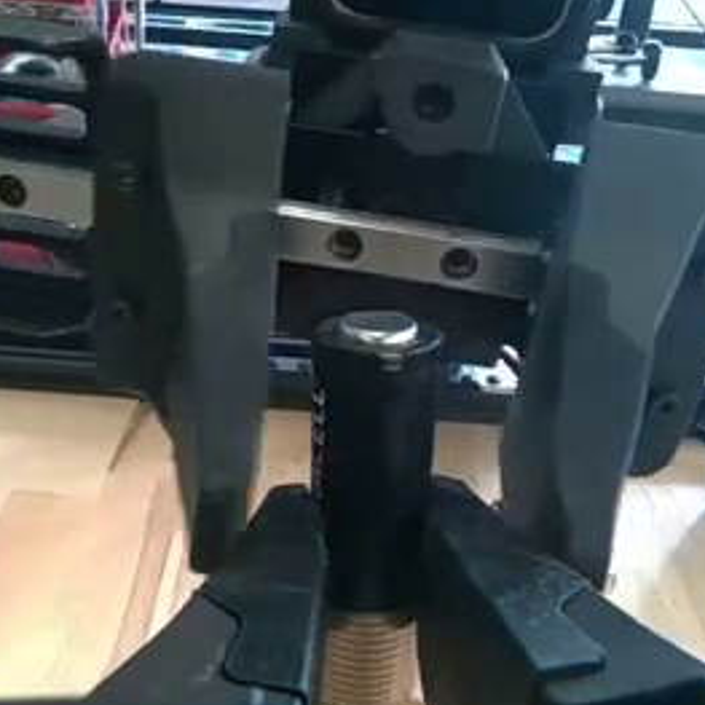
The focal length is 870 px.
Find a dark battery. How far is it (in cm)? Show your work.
Location: (379, 347)
Endpoints: (311, 461), (428, 465)
Span in pixels = sqrt((428 - 311)^2 + (465 - 461)^2) = 117 px
Real span ≈ 1.3 cm
Distance from the camera = focal length * real span / span in pixels = 870 * 1.3 / 117 = 9.7 cm
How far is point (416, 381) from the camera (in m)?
0.091
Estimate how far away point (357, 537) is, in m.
0.095
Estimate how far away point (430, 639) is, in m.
0.081
